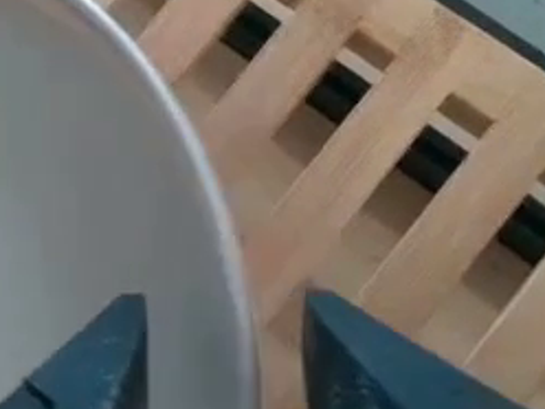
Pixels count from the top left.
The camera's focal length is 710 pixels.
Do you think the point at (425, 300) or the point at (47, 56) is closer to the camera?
The point at (47, 56).
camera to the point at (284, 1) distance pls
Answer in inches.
Roughly 7.3 in.
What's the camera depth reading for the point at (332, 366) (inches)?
Roughly 3.6 in.
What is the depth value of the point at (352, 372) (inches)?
Roughly 3.3 in.
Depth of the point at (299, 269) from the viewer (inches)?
Roughly 6.7 in.
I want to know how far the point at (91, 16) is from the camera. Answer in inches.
Roughly 5.1 in.
